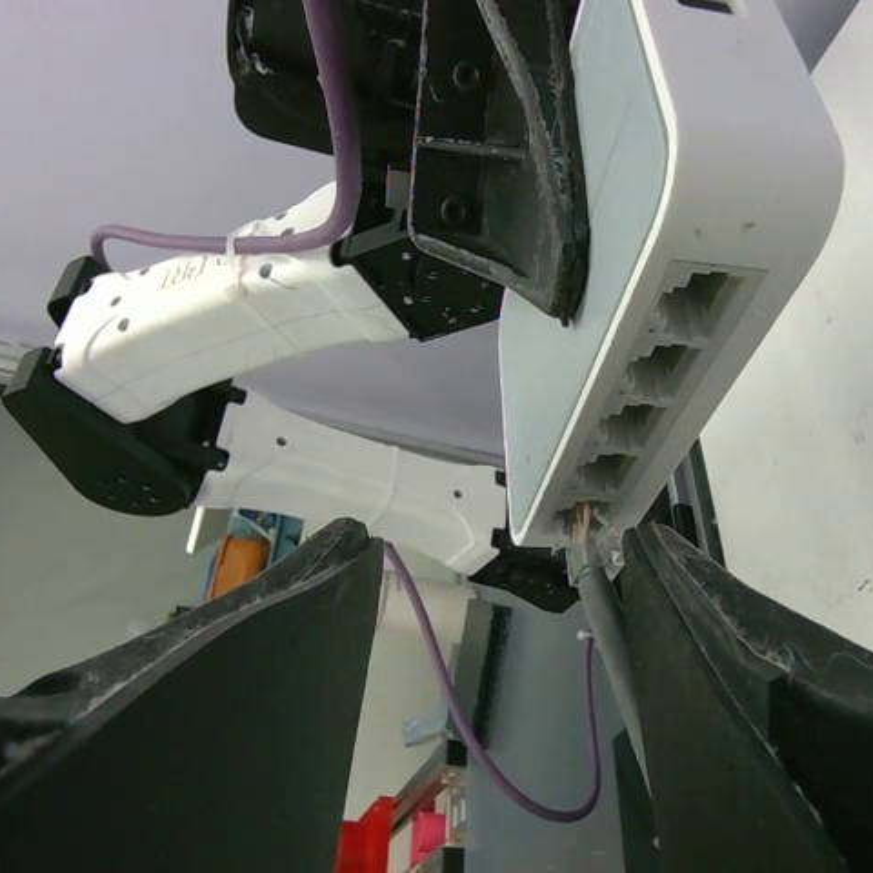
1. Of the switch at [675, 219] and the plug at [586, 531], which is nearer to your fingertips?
Closest is the plug.
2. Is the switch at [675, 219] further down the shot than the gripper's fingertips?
No.
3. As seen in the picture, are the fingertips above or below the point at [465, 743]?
In the picture, the fingertips are above the point at [465, 743].
